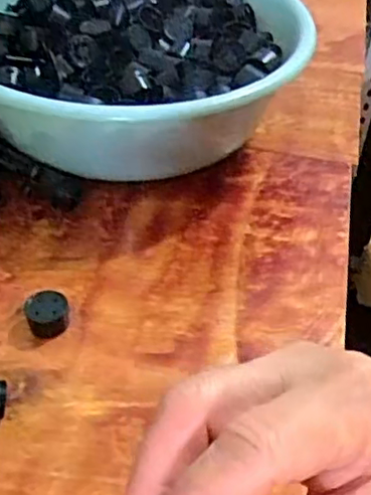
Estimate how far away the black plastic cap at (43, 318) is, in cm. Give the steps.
Opposite edges: (47, 289), (47, 339)
Real size ≈ 3.1 cm
Size in the image = 339 − 289 = 50 px
Focal length ≈ 640 px
Distance from the camera = focal length × real size ÷ size in the image = 640 × 3.1 ÷ 50 = 39.7 cm
